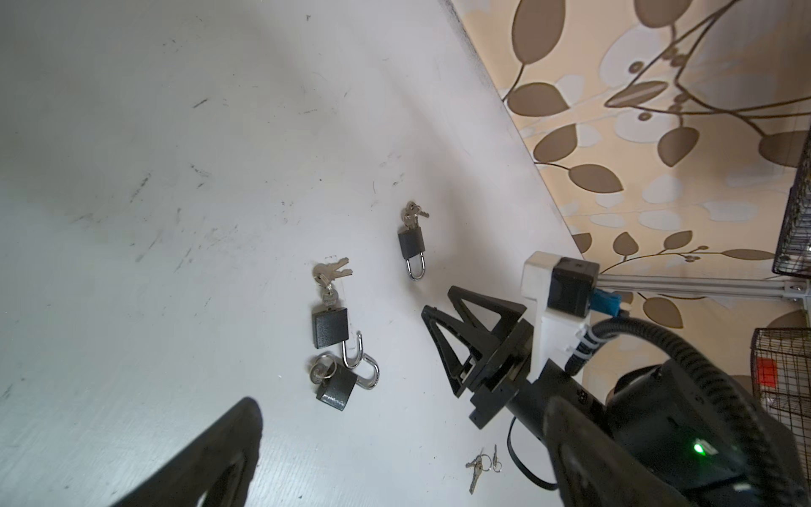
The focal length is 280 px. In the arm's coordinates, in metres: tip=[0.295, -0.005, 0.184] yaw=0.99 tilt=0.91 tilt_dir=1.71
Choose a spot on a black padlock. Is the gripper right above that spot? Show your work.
Black padlock: at (336, 388)
Going straight down, the gripper lands at: (245, 337)
Error right in the image: about 0.073 m
Error up in the image: about -0.051 m
Image right, in the arm's axes = (cos(yaw), sin(yaw)) = (cos(0.99), sin(0.99)) = (0.549, 0.836)
Image up, in the arm's axes = (-sin(yaw), cos(yaw)) = (-0.836, 0.549)
Move = error right * image right + error up * image up = 0.073 * (0.549, 0.836) + (-0.051) * (-0.836, 0.549) = (0.083, 0.033) m
Goal = tip + move = (0.295, -0.005) + (0.083, 0.033) = (0.378, 0.028) m
Distance to move = sqrt(0.083^2 + 0.033^2) = 0.089 m
Lined up (within 0.02 m)? 0.089 >= 0.02, so no
